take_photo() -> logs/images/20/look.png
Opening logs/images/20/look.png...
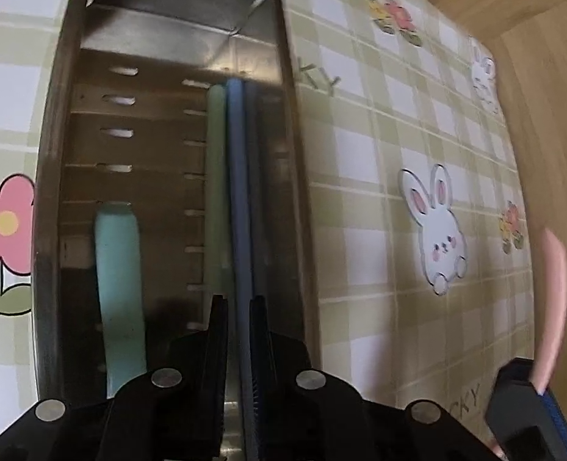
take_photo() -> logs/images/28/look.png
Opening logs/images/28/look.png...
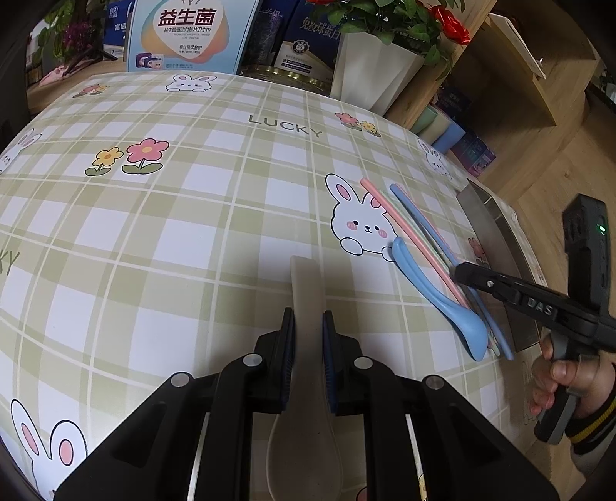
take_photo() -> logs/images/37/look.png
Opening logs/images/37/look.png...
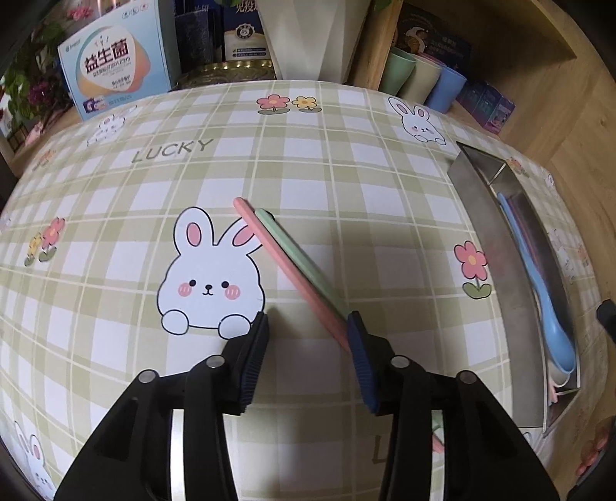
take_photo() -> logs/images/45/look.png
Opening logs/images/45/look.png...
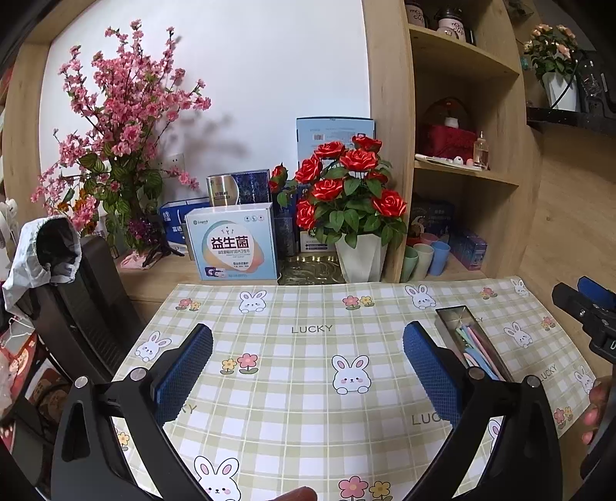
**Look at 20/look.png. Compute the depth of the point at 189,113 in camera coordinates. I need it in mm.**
It's 165mm away.

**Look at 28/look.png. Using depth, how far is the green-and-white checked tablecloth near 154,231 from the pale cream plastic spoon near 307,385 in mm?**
About 125mm, straight-line.

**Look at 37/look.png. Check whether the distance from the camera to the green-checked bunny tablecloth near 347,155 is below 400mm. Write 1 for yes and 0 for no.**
1

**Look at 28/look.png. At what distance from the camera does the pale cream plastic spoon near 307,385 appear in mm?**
The pale cream plastic spoon near 307,385 sits about 99mm away.

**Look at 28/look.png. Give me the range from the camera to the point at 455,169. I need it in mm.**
Estimated at 441mm.

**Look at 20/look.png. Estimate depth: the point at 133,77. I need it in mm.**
Depth: 151mm.

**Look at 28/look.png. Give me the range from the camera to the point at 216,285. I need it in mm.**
Maybe 126mm.

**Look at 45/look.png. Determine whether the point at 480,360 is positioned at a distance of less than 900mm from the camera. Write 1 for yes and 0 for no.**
1

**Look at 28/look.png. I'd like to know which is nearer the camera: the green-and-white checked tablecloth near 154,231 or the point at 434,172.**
Looks like the green-and-white checked tablecloth near 154,231.

